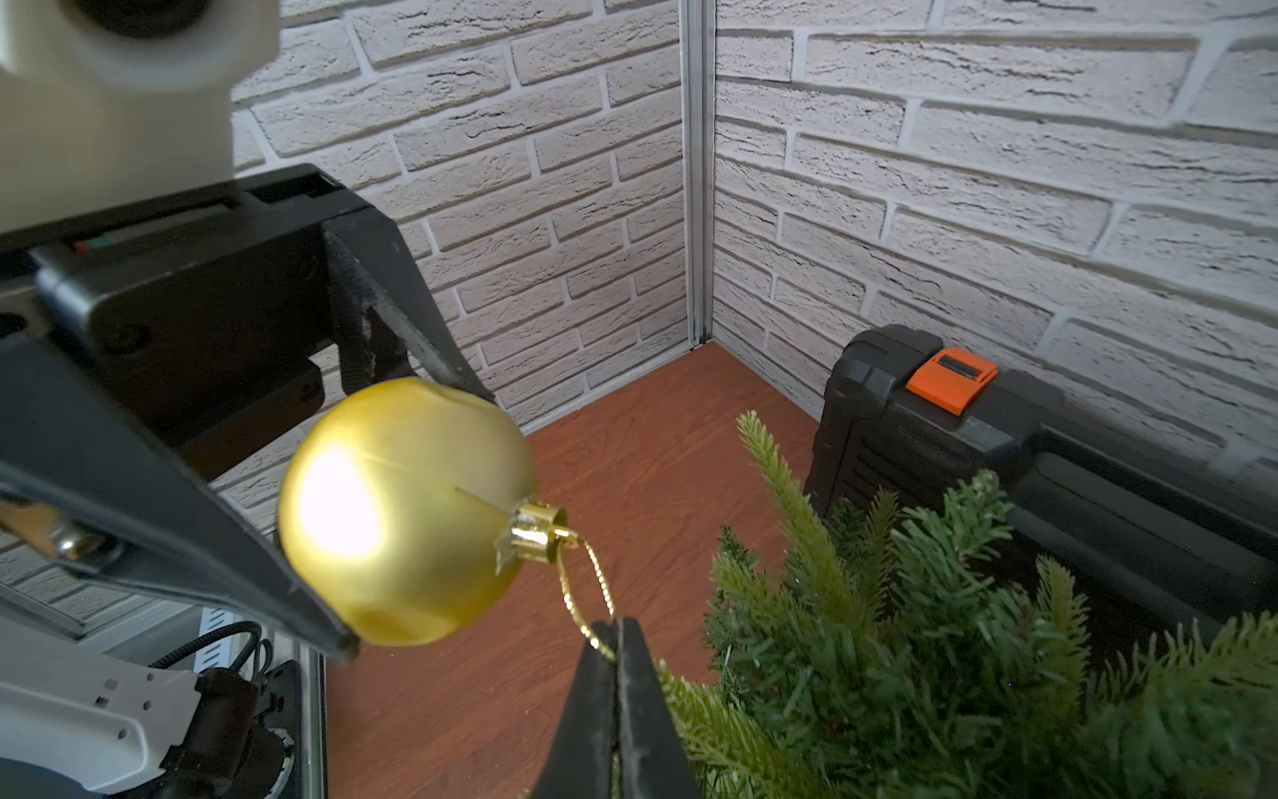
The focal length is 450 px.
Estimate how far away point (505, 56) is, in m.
0.52
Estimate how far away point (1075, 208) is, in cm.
37.2
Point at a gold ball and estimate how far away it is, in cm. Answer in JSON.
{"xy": [410, 478], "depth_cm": 8.6}
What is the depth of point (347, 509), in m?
0.08
